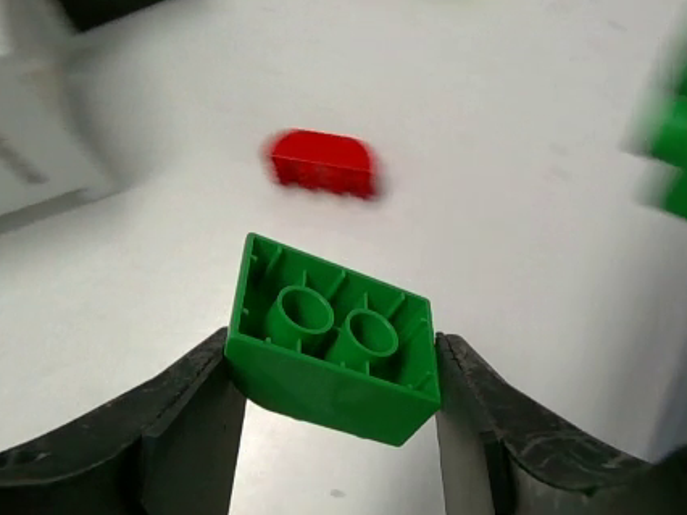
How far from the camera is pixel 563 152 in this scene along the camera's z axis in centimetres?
37.9

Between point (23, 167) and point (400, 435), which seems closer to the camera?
point (400, 435)

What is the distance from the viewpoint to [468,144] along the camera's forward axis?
1.254 feet

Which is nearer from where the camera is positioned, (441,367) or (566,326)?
(441,367)

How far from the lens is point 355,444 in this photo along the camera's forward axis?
329 mm

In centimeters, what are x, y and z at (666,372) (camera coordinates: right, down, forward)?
(17.7, 6.3, 33.7)

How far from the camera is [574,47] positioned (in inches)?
15.82

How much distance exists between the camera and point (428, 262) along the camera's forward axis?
0.36m

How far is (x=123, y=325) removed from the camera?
0.35 meters

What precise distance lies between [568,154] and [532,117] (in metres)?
0.03

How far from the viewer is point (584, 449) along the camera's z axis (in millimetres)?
77

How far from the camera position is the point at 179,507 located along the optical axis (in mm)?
94

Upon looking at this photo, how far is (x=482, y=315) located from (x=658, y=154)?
10.72 inches

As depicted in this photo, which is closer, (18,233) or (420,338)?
(420,338)

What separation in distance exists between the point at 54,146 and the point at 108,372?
0.12 m

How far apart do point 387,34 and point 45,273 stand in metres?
0.25

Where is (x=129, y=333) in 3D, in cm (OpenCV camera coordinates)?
(-11.8, 4.2, 35.1)

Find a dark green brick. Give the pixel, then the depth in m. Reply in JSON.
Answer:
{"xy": [331, 339], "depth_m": 0.136}
